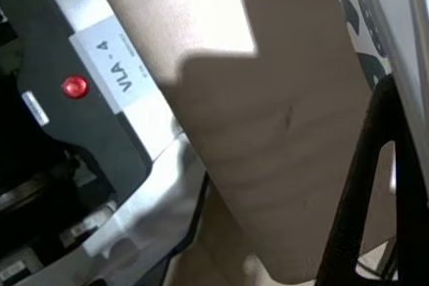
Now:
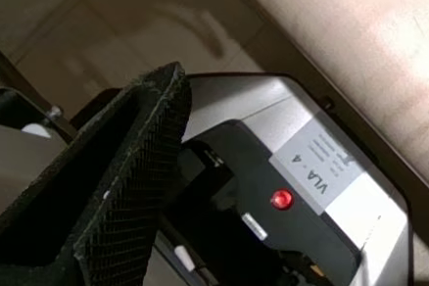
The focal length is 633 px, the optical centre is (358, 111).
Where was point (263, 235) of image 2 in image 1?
[44, 120]
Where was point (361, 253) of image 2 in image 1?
[153, 163]
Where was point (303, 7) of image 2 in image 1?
out of view
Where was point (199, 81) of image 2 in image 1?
out of view
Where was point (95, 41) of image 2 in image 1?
out of view
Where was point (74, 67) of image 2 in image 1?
out of view
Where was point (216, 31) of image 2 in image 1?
out of view
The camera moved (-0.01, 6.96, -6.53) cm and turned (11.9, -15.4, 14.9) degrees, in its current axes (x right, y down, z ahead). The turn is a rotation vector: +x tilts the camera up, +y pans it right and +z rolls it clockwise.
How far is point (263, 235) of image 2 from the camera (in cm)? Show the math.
Match in image 1: (44, 120)
Lens distortion: small
Corrected for the turn = (44, 120) rotated by (-11.9, 15.4, -14.9) degrees = (255, 302)
Parallax in y = 302 − 235 = 67 px
Pixels from centre = 302 − 111 = 191 px
Depth = (focal length × move down − pixels from centre × move ahead) ÷ parallax = (633 × 6.96 − 191 × (-6.53)) ÷ 67 = (4405.68 − (-1247.23)) ÷ 67 = 5652.91 ÷ 67 = 84.4 cm
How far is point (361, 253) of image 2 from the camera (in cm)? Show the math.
Match in image 1: (153, 163)
Lens distortion: small
Corrected for the turn = (153, 163) rotated by (-11.9, 15.4, -14.9) degrees = (361, 323)
Parallax in y = 323 − 253 = 70 px
Pixels from centre = 323 − 111 = 212 px
Depth = (focal length × move down − pixels from centre × move ahead) ÷ parallax = (633 × 6.96 − 212 × (-6.53)) ÷ 70 = (4405.68 − (-1384.36)) ÷ 70 = 5790.04 ÷ 70 = 82.7 cm
